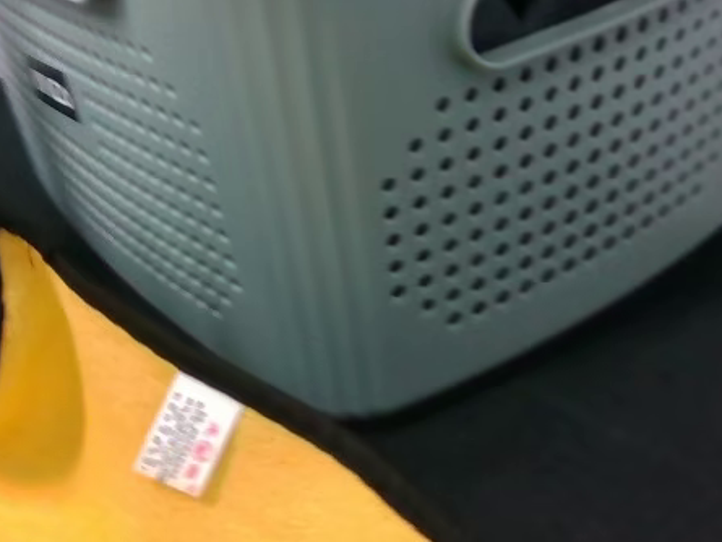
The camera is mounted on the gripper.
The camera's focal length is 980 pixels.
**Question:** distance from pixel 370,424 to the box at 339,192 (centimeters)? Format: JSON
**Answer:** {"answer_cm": 11.0}

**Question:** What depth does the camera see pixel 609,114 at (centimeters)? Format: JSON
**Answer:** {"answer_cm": 36.1}

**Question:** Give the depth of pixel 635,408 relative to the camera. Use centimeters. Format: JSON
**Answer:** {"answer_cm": 37.5}

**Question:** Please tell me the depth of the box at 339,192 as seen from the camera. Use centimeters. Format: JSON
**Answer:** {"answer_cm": 31.5}

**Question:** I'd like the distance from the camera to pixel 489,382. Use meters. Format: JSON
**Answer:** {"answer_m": 0.395}

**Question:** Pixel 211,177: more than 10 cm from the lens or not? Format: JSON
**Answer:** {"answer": true}

